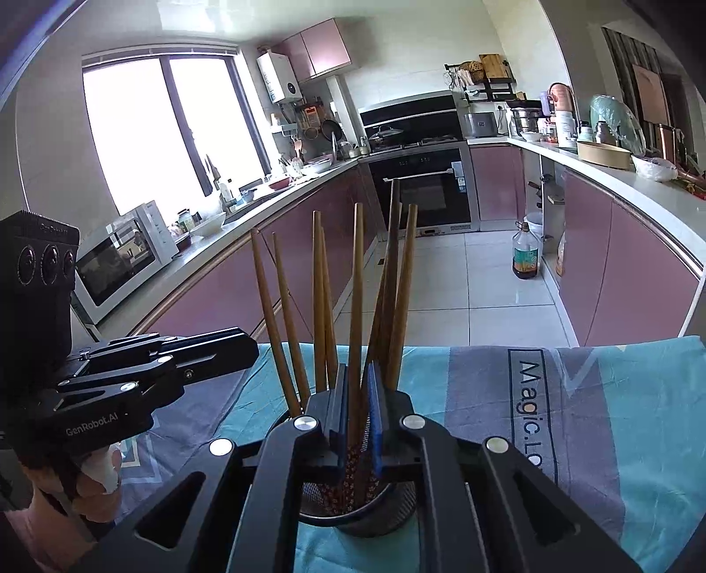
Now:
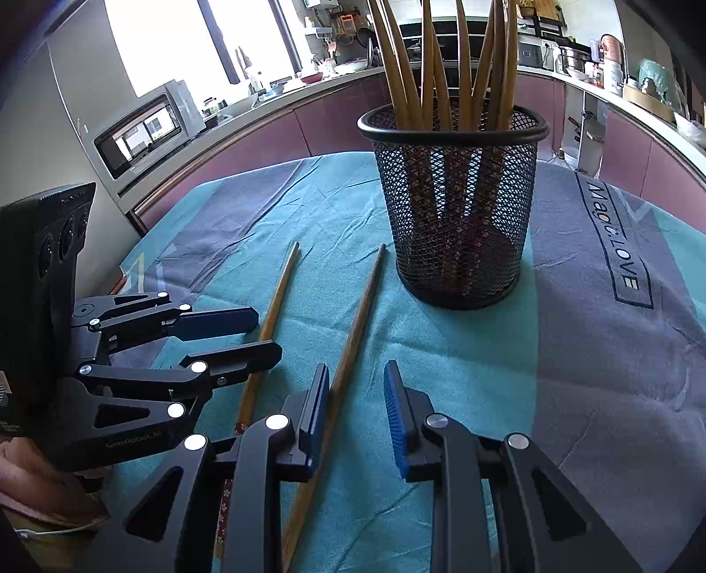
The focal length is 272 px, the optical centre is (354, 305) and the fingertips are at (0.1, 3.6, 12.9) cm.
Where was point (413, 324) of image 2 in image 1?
[330, 546]
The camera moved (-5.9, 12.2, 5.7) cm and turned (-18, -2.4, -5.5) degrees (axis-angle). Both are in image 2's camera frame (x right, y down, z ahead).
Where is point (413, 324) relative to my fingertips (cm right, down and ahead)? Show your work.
Match in image 1: (330, 546)
Lens distortion: too large to triangulate
Estimated depth ≈ 14.5 cm
Right of the camera = (x − centre x) × depth / focal length = (413 − 354) × 14.5 / 272 = 3.1 cm
Down from the camera = (y − centre y) × depth / focal length = (324 − 305) × 14.5 / 272 = 1.0 cm
Offset = (right, down, depth) − fingertips = (3.1, 1.0, 14.5) − (0.1, 3.6, 12.9) = (3.0, -2.6, 1.6) cm
If I closed now, would that point be between the fingertips? no
